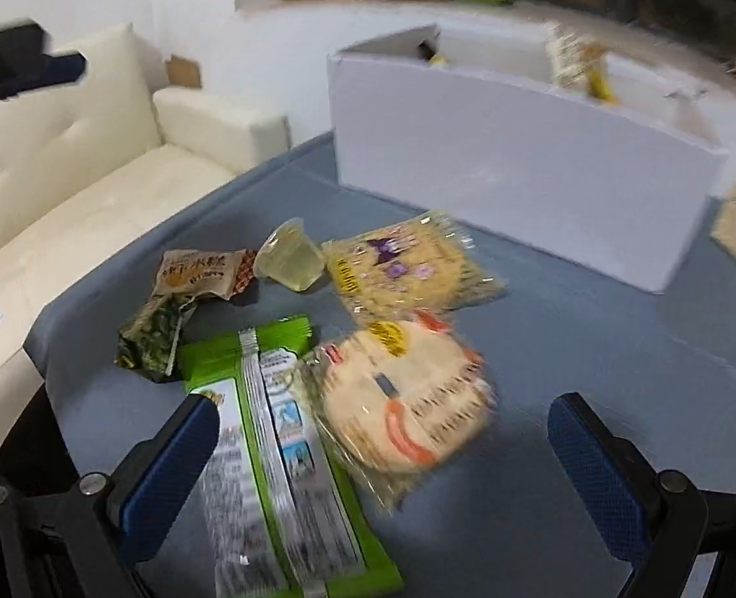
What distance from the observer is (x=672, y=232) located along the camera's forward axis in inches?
7.87

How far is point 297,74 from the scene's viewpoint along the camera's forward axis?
72.2 centimetres

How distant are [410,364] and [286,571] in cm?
11.1

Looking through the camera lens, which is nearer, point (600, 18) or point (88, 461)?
point (88, 461)

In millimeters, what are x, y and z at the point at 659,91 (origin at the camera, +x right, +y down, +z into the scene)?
(292, -206, 280)

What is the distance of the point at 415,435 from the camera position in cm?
16.7

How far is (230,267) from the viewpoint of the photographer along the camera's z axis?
0.864ft

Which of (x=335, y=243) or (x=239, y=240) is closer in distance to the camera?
(x=335, y=243)

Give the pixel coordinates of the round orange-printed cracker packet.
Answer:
(407, 405)

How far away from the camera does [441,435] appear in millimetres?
169

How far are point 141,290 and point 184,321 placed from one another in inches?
2.97

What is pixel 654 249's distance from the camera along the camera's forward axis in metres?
0.216

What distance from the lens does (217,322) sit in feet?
0.800

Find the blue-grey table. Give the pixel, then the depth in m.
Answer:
[678,354], 0.203 m

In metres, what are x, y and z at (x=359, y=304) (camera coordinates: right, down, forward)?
(-0.005, 0.003, 0.234)

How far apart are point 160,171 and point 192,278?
35.34 inches

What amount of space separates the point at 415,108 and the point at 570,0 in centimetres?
89.5

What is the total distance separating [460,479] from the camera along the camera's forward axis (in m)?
0.172

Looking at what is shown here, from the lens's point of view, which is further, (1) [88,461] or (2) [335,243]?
(2) [335,243]
